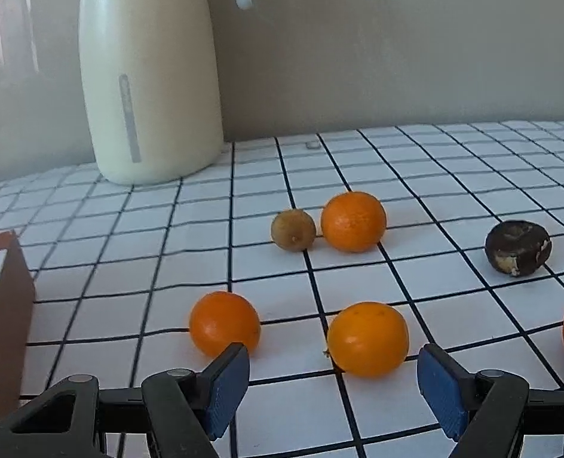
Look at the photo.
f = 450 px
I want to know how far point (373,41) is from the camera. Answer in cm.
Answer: around 48.1 centimetres
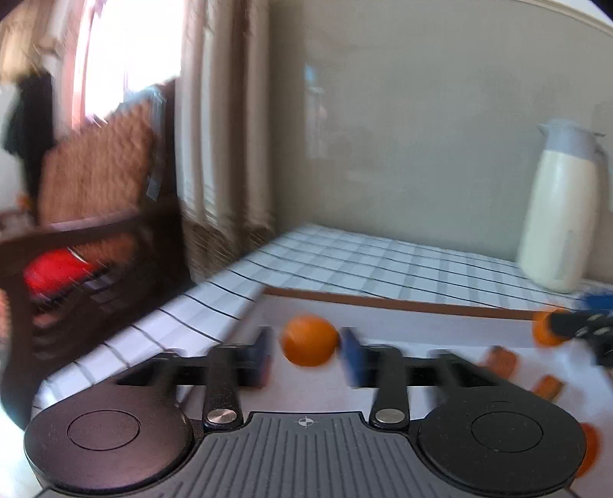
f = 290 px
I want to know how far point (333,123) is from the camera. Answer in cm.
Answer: around 53.7 centimetres
